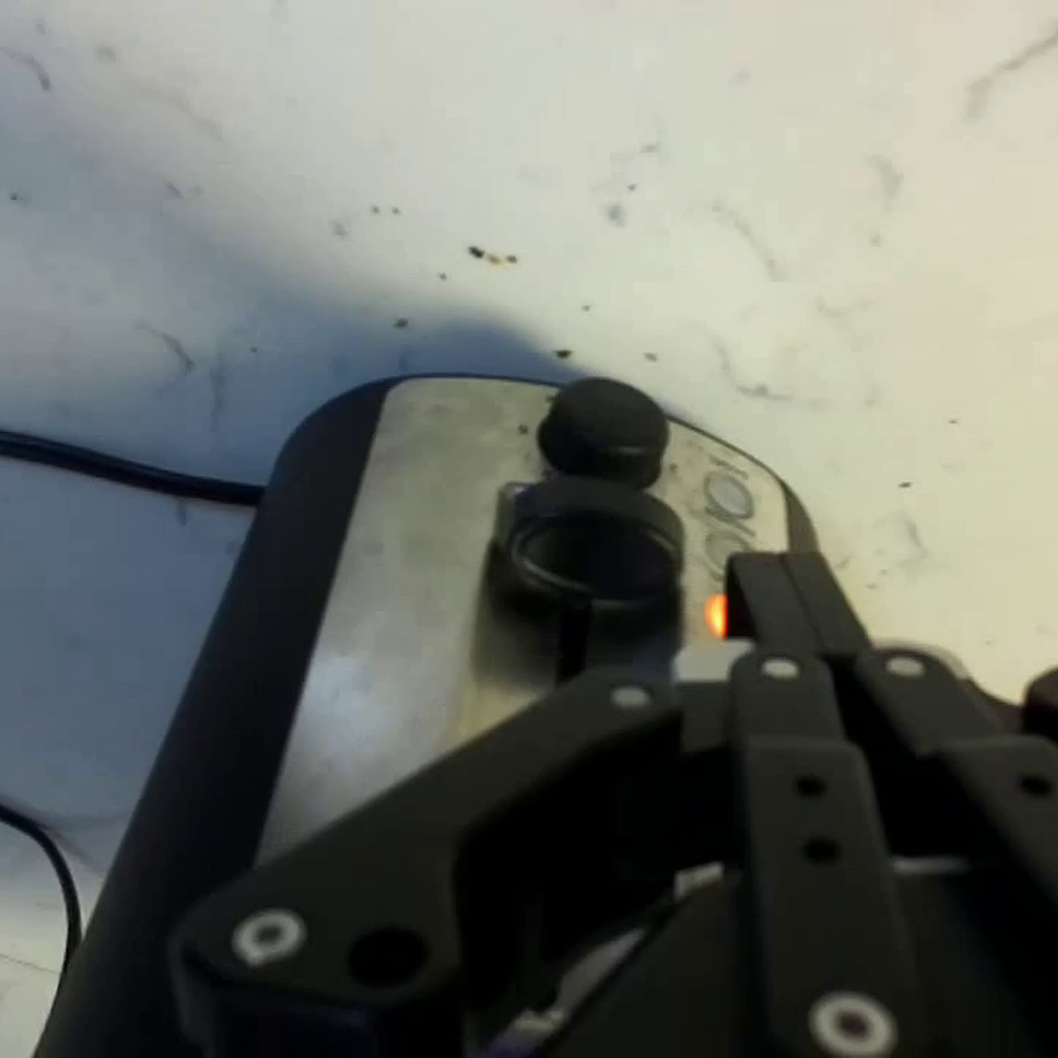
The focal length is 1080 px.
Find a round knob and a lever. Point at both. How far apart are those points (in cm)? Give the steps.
Round knob: at (604, 428), depth ≈ 23.2 cm
Lever: at (595, 551), depth ≈ 21.2 cm
Difference in the image plane ≈ 2.6 cm
Depth difference = 23.2 - 21.2 = 2.0 cm
Straight-line distance = sqrt(difference in the image plane^2 + depth difference^2) = sqrt(2.6^2 + 2.0^2) = 3.3 cm
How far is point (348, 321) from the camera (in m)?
0.27
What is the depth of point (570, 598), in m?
0.21
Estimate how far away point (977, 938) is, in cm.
8.9
